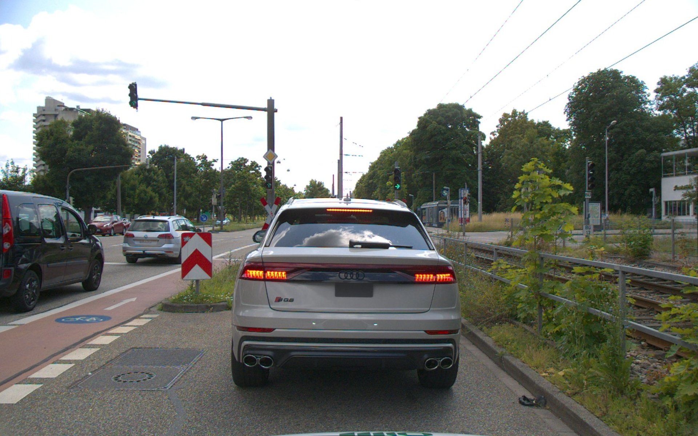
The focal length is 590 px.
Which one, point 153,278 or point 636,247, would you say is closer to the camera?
point 153,278

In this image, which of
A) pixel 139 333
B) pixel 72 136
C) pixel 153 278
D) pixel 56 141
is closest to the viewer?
pixel 139 333

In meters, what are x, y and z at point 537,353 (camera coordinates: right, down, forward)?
(1.85, 1.34, 5.92)

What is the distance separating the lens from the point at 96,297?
10.8 m

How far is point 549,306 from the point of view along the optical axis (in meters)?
6.93

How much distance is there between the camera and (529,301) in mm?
7833

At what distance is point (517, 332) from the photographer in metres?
7.01

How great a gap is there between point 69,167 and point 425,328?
6054cm

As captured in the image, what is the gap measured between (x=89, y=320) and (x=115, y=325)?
61 centimetres

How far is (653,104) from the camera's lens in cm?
7140

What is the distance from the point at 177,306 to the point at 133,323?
701 millimetres

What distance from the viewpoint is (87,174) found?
5782 centimetres

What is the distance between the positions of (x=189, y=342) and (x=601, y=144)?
232ft

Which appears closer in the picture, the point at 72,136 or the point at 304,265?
the point at 304,265

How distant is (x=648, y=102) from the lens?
7292 cm

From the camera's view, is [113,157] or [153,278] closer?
[153,278]

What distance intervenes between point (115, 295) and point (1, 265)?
2801 mm

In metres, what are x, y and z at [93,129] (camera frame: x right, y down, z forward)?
(-27.31, -8.45, 61.32)

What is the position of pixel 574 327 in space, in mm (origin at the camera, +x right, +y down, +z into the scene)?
(2123, 1042, 5674)

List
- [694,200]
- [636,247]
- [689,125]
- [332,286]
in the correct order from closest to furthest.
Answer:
[332,286], [636,247], [694,200], [689,125]

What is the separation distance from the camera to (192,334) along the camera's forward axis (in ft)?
24.4

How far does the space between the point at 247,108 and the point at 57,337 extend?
627 inches

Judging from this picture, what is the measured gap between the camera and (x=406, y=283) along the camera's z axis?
457 cm
